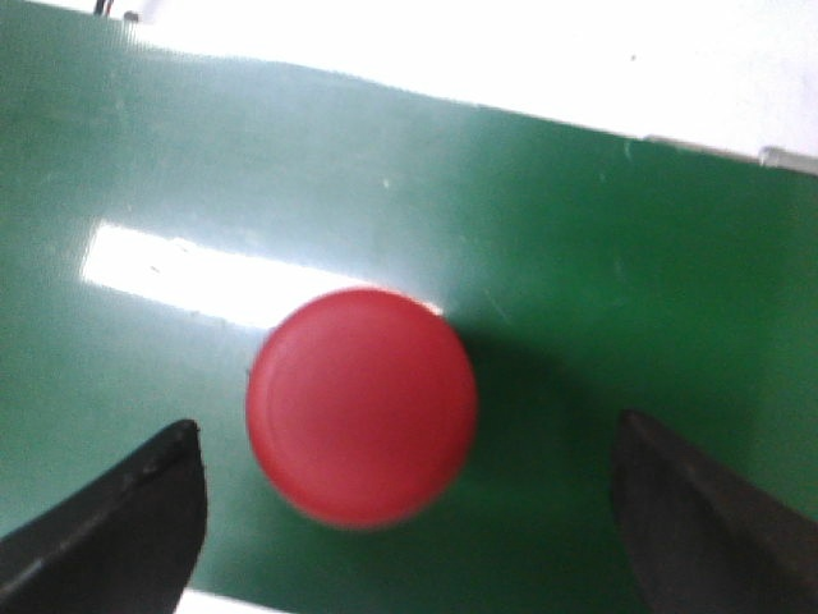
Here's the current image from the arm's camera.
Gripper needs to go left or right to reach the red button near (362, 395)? In this image, the red button near (362, 395) sits on the gripper's left.
